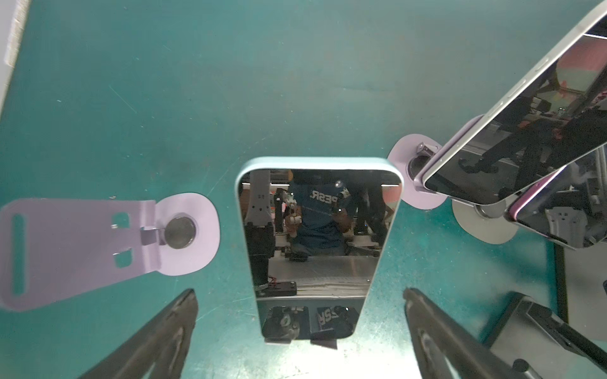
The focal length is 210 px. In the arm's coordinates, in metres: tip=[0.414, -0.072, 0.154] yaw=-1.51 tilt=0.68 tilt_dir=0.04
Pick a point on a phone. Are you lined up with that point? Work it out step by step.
Phone: at (544, 125)
Where the gripper would land, going straight down: (296, 287)
Gap right in the image ≈ 0.157 m
Gap up in the image ≈ 0.091 m
Image right, in the arm's axes = (cos(yaw), sin(yaw)) = (cos(-1.51), sin(-1.51)) = (0.061, -0.998)
Image up, in the arm's axes = (-sin(yaw), cos(yaw)) = (0.998, 0.061)
Move = gap right × image right + gap up × image up = 0.157 × (0.061, -0.998) + 0.091 × (0.998, 0.061) = (0.100, -0.151) m
New position = tip + move = (0.414, -0.072) + (0.100, -0.151) = (0.514, -0.223) m
Distance to move = √(0.100² + (-0.151)²) = 0.181 m
Lined up (within 0.02 m)? 0.181 ≥ 0.02, so no
